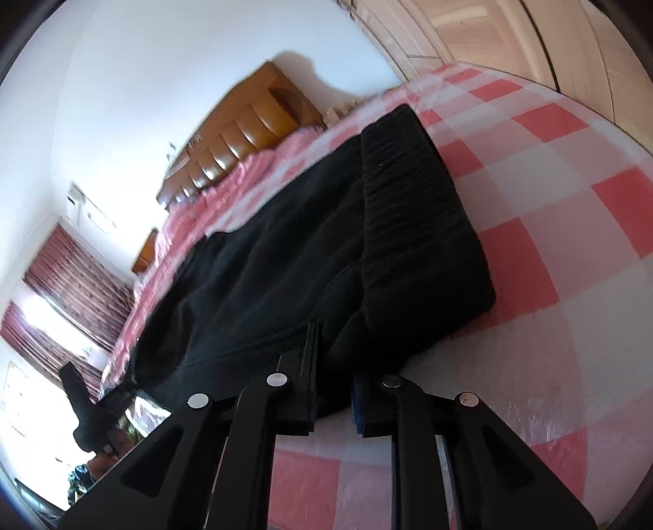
### What is the distance between the spot at <446, 214> and the spot at <532, 376>, measured point to point in inches?
3.0 in.

### What is the distance between the spot at <473, 345> and the spot at <400, 227>, measured point to point in inches?
2.4 in.

### What is the distance between the spot at <133, 265> and the spot at <429, 367>, measured point to point in inches?
168.0 in.

### For this image, determine the depth of the spot at <133, 265>. In inches, please.
120.5 in.

### Can you see whether the spot at <179, 237> or the spot at <400, 227> is farther from the camera?
The spot at <179, 237>.

### Is the separation between the spot at <446, 214> and the camera under 7 in? Return a boolean.
True

### Figure out whether the spot at <473, 345> or the spot at <532, 376> is nearer the camera.
The spot at <532, 376>.

